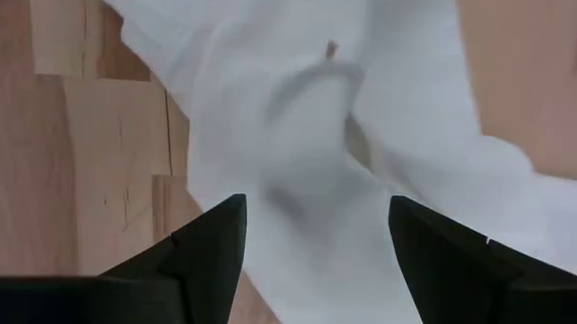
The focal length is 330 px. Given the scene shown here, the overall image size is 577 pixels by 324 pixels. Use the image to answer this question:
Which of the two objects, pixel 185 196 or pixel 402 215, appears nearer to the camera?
pixel 402 215

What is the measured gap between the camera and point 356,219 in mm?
150

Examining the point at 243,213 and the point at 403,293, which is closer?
the point at 243,213

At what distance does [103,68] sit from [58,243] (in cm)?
7.9

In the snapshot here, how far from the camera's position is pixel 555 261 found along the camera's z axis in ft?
0.56

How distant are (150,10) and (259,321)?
14.6cm

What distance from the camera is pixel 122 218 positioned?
5.75 inches

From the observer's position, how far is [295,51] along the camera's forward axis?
0.428 feet

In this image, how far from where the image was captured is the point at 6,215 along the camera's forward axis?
0.456 ft

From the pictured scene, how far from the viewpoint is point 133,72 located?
13.7 centimetres

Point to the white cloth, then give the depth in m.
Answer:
(312, 126), 0.137 m

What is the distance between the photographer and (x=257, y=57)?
0.424 feet

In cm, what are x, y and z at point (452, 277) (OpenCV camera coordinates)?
(3.6, 2.5, 7.1)

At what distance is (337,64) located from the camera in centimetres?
13.5

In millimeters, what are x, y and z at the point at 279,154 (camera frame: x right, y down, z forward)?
(-4, -3, 137)

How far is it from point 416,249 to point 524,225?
0.395 feet

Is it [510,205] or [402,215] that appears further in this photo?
[510,205]

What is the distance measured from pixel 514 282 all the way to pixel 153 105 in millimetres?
137
